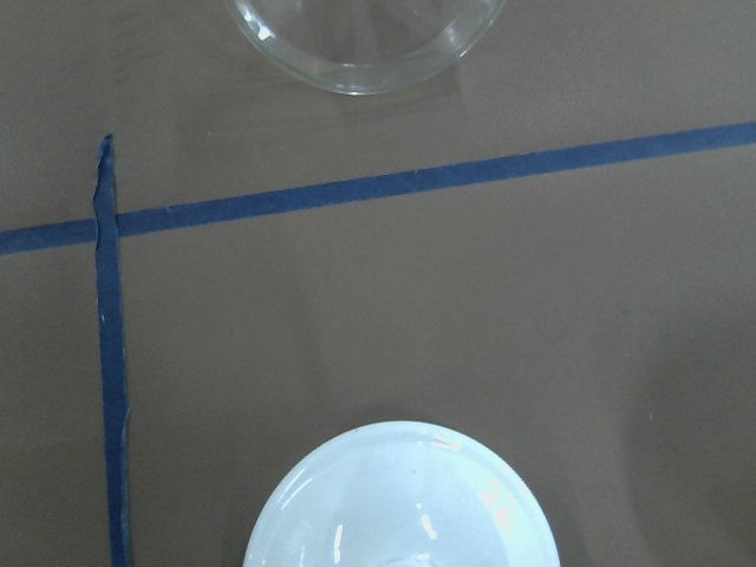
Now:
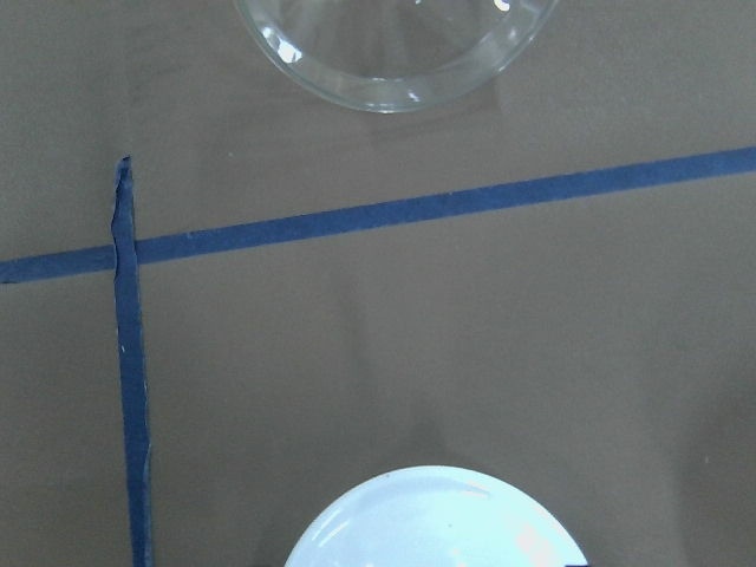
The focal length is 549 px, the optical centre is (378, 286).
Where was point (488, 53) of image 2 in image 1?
[449, 42]
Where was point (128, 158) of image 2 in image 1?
[110, 137]
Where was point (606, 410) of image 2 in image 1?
[559, 369]
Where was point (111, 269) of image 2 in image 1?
[92, 242]
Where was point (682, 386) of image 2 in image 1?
[627, 347]
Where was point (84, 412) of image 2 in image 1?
[65, 377]
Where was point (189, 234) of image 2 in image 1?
[168, 208]
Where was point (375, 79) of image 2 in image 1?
[346, 65]
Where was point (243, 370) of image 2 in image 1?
[220, 335]
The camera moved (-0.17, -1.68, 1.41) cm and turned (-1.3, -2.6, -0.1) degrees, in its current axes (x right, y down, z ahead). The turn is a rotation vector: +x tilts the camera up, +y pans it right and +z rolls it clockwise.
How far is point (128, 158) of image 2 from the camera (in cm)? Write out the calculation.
Same point in image 1: (110, 137)
Lens distortion: small
With the camera's turn undone = (110, 137) rotated by (1.3, 2.6, 0.1) degrees = (139, 126)
Shift in y = 126 - 158 = -32 px
Pixels from centre = 126 - 286 = -160 px
Depth = (focal length × move down - pixels from centre × move ahead) / shift = (549 × (-1.68) - (-160) × 1.41) / (-32) = (-922.32 - (-225.6)) / (-32) = -696.72 / (-32) = 21.8 cm
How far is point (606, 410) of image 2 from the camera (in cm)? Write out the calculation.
Same point in image 1: (559, 369)
Lens distortion: small
With the camera's turn undone = (559, 369) rotated by (1.3, 2.6, 0.1) degrees = (586, 358)
Shift in y = 358 - 410 = -52 px
Pixels from centre = 358 - 286 = 72 px
Depth = (focal length × move down - pixels from centre × move ahead) / shift = (549 × (-1.68) - 72 × 1.41) / (-52) = (-922.32 - 101.52) / (-52) = -1023.84 / (-52) = 19.7 cm
